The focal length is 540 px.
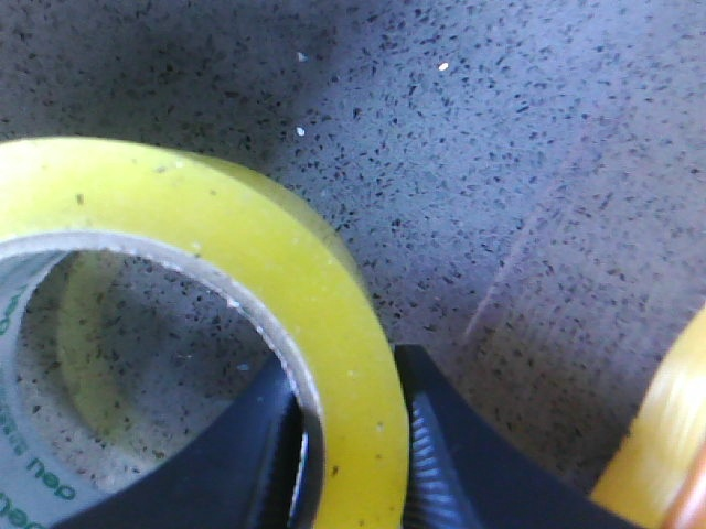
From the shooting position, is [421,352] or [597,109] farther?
[597,109]

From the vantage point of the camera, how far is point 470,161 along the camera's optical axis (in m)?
0.175

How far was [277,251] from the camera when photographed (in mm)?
86

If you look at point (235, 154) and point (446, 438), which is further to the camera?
point (235, 154)

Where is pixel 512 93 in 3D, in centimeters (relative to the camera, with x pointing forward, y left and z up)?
(17.5, -5.2, 5.1)

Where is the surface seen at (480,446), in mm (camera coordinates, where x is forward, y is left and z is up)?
(75, -18, -27)

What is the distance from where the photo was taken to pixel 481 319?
18.1 centimetres

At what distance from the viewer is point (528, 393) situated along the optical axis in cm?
18.3

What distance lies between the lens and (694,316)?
178mm

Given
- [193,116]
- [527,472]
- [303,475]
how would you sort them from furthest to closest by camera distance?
[193,116] → [303,475] → [527,472]

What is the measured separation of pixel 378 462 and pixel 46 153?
0.232 ft

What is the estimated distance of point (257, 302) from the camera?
0.086m

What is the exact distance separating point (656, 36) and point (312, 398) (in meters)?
0.166

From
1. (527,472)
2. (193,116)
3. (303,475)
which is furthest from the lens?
(193,116)

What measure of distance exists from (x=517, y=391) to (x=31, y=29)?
0.630 ft

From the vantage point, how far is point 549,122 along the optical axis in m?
0.177

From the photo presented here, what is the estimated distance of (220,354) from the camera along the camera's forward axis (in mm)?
174

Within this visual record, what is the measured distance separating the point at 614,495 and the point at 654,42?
13.9 centimetres

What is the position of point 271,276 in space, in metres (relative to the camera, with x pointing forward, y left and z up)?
(0.086, 0.012, -0.004)

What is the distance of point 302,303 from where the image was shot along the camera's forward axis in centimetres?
8.7

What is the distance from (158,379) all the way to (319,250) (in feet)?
0.360

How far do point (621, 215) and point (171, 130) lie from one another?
14.8 cm

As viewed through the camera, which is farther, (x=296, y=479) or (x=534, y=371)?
(x=534, y=371)
